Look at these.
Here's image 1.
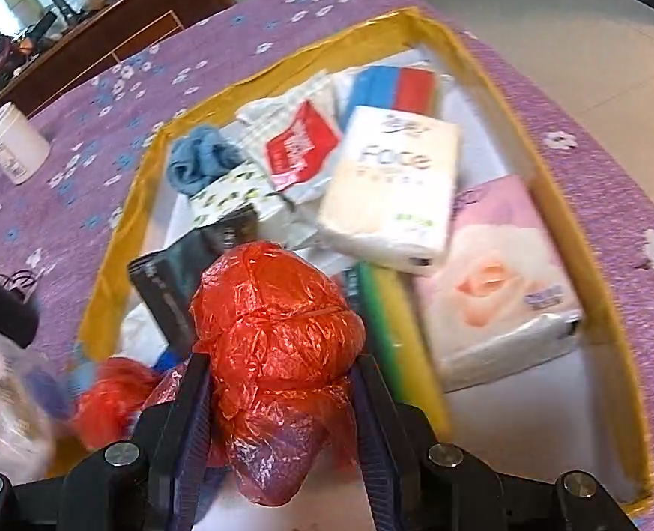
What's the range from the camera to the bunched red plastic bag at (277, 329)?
about 11 centimetres
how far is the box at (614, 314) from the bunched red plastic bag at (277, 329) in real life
about 10 centimetres
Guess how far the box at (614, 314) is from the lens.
about 12 centimetres
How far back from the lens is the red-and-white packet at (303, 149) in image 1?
about 22 centimetres
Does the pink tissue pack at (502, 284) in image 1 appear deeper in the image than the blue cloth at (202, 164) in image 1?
no
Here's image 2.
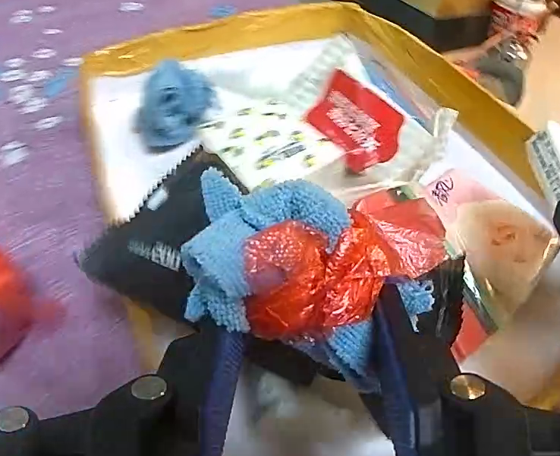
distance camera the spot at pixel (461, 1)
about 194 centimetres
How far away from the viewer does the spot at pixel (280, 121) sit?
about 26 centimetres
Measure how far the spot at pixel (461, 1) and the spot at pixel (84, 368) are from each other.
about 230 centimetres
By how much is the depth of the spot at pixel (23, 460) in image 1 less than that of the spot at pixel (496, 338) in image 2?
8 centimetres
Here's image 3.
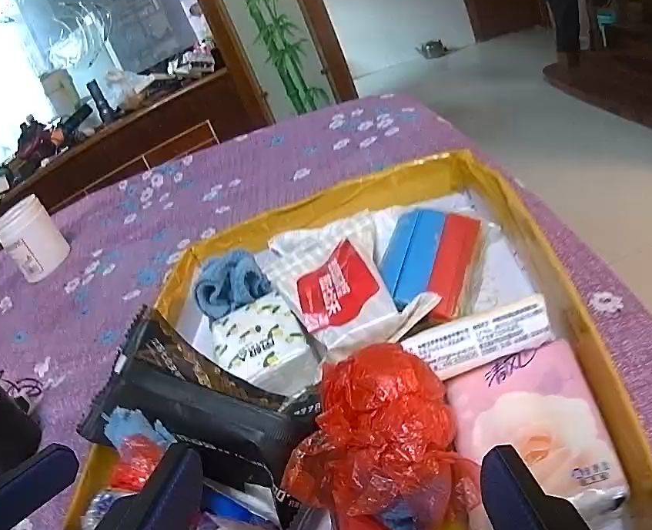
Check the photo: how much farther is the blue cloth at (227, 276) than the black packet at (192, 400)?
about 12 centimetres
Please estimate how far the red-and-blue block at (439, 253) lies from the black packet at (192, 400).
about 15 centimetres
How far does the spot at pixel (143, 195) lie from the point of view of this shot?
about 70 centimetres
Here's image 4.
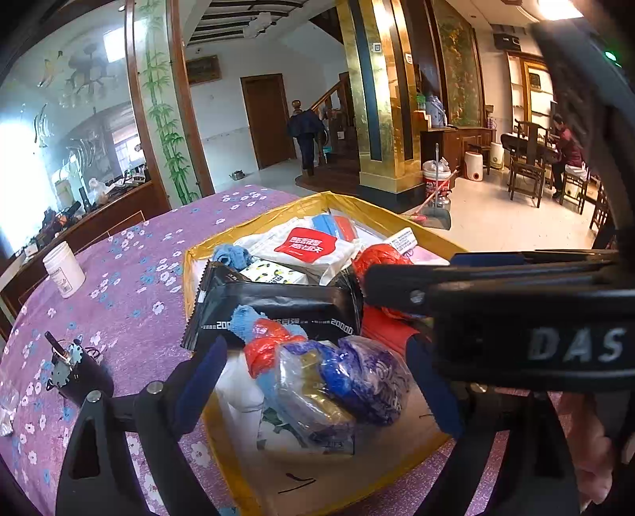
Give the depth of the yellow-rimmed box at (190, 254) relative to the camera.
about 29 centimetres
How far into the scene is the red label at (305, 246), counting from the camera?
about 24 centimetres
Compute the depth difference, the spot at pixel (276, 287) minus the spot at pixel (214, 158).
about -375 centimetres
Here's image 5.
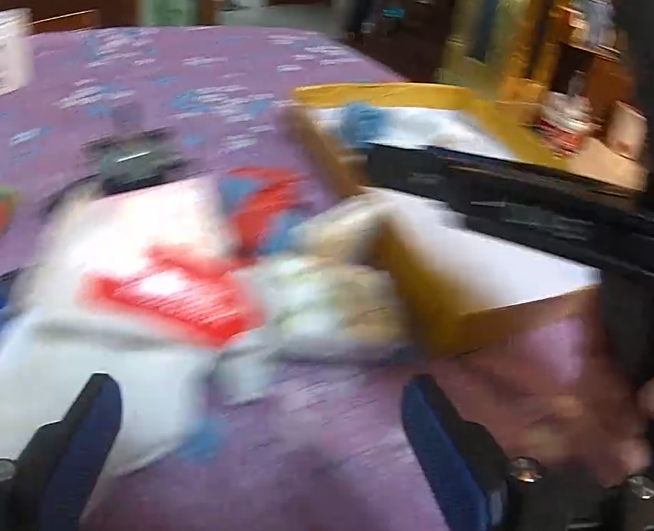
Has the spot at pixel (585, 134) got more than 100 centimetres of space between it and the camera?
yes
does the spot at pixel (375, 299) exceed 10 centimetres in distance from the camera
yes
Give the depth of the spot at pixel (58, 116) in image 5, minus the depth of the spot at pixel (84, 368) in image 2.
22 centimetres
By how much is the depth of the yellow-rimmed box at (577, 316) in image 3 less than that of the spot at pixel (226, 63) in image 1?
34 centimetres
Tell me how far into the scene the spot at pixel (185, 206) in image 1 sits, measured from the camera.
about 33 centimetres
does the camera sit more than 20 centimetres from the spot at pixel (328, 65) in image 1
yes
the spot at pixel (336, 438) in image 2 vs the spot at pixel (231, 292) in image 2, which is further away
the spot at pixel (336, 438) in image 2
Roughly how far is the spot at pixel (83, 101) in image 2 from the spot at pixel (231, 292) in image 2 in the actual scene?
about 20 centimetres
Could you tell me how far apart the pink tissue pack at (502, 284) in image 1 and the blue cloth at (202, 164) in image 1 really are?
about 20 centimetres
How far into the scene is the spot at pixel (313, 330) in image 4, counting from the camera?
about 15 centimetres
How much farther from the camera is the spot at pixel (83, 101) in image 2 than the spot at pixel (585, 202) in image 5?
14 centimetres
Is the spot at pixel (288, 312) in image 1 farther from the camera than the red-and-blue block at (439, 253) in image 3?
no
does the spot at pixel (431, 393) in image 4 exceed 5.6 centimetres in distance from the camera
yes
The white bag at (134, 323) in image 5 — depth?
about 17 centimetres
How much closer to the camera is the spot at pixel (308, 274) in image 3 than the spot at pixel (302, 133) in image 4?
245 centimetres
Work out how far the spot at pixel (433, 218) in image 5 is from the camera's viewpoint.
about 34 centimetres
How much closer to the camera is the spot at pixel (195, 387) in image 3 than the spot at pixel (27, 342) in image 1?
13 centimetres
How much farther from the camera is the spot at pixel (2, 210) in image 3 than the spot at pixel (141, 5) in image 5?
16 centimetres
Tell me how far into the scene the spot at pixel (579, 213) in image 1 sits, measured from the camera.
about 19 centimetres
